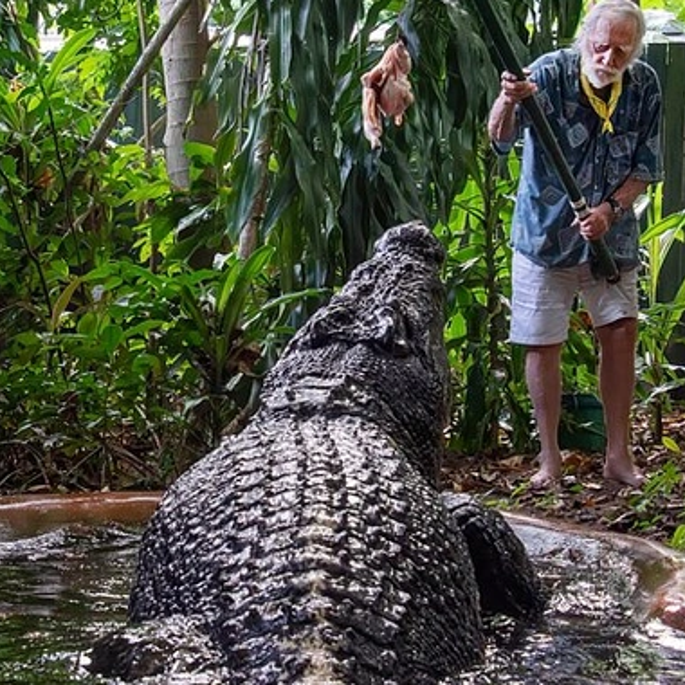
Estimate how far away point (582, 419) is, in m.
5.74
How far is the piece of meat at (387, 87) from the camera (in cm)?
392.4
